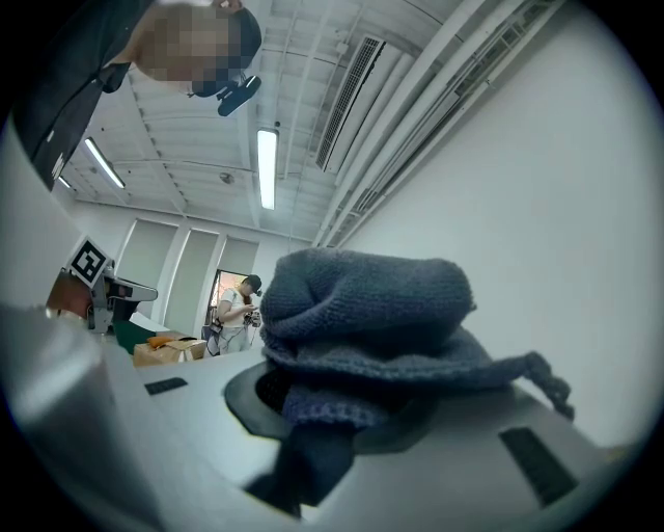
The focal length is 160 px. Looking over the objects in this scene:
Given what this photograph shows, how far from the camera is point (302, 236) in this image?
3.001m

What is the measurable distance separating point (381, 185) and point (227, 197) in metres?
2.436

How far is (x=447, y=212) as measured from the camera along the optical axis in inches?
34.81

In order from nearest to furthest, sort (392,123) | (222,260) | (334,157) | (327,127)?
(392,123), (327,127), (334,157), (222,260)

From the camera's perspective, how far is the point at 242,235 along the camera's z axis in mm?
2845

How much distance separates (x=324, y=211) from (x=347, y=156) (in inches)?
49.12

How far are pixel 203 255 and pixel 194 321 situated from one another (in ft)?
4.109

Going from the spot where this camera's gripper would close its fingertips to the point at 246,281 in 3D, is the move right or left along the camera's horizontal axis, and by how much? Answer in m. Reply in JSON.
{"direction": "left", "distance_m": 1.010}

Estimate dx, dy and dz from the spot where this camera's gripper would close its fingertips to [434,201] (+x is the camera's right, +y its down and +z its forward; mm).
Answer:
(709, -503, 896)

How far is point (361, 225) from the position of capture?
7.080 ft

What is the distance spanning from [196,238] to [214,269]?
0.811 meters

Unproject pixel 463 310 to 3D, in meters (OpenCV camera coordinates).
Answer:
(0.058, 0.022, 0.060)

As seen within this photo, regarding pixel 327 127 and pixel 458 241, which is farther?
pixel 327 127

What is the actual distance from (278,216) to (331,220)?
1.076m

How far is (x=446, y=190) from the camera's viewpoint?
35.42 inches

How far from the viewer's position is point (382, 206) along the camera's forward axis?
1.712 metres

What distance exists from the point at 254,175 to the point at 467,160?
2.113 m

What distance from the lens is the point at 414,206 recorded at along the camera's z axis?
1.201 meters

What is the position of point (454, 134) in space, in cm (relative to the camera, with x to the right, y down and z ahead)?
(86.4, -94.6, 80.4)

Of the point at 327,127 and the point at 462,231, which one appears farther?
the point at 327,127

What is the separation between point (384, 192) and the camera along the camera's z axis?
60.64 inches

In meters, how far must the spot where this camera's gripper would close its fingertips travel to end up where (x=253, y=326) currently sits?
1.776

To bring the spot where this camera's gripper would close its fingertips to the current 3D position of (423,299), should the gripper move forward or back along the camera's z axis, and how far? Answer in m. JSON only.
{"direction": "back", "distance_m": 0.045}

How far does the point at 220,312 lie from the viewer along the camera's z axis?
1336 mm

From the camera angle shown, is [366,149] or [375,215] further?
[375,215]

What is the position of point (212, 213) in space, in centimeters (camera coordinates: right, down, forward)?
(-243.3, -95.8, 251.8)

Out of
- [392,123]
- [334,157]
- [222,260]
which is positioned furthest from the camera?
[222,260]
